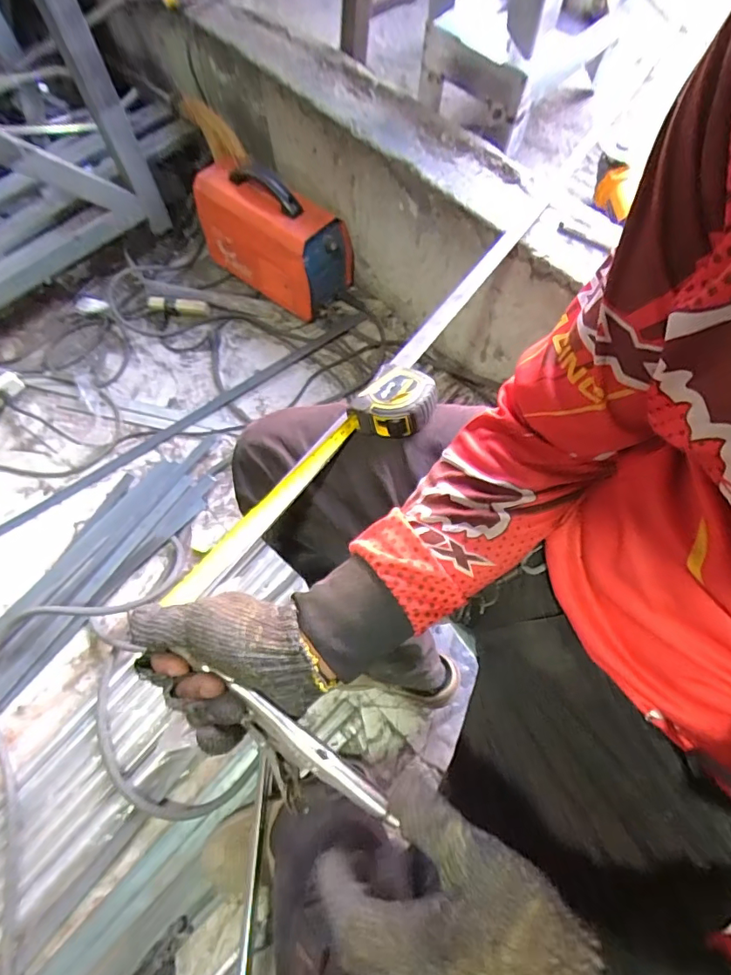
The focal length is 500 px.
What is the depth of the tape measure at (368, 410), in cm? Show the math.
Endpoints: (161, 602), (436, 388)
True span: about 30.1 cm
Apparent span = sqrt((436 - 161)^2 + (602 - 388)^2) = 348 px
Depth = focal length * true span / apparent span = 500 * 30.1 / 348 = 43.2 cm
